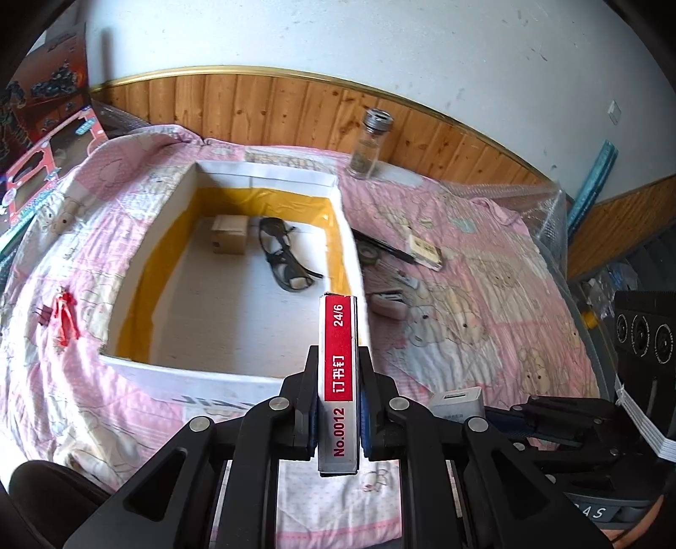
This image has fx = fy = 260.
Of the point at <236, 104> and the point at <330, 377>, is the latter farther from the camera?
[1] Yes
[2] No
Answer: [2]
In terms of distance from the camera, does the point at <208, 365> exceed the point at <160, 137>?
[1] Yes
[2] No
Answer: [2]
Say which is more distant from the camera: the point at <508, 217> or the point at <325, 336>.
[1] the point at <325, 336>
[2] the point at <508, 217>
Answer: [2]
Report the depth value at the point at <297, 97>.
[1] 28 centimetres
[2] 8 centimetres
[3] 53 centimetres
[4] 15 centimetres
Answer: [3]
